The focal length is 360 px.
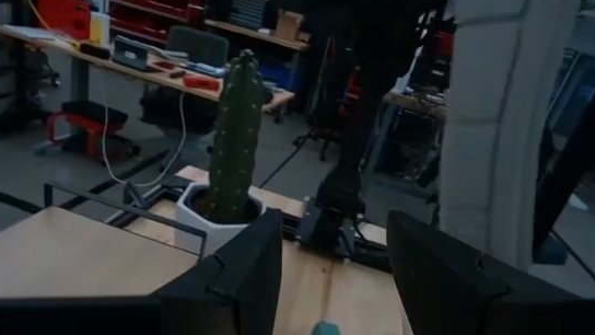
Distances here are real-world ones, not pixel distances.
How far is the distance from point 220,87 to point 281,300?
199.3 centimetres

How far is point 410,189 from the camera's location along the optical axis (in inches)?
118.98

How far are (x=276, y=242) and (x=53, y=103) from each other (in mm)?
3791

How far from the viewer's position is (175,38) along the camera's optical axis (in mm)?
3217

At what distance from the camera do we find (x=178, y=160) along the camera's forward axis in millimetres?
2970

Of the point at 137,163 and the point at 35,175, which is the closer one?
the point at 35,175

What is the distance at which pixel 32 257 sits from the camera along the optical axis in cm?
35.9

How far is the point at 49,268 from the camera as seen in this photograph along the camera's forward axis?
1.151 feet

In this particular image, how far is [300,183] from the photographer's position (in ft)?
10.64

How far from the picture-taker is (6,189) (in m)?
2.21

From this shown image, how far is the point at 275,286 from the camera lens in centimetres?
9.1

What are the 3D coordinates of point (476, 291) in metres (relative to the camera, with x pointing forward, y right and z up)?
(0.060, 0.031, -0.021)

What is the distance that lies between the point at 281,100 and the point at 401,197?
1419mm

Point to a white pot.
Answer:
(211, 234)

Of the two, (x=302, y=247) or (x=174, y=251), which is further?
(x=302, y=247)

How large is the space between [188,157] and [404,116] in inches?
76.36

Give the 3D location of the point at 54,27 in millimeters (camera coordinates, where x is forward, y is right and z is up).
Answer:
(2671, -1832, 1050)

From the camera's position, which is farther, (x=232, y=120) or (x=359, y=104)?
(x=359, y=104)
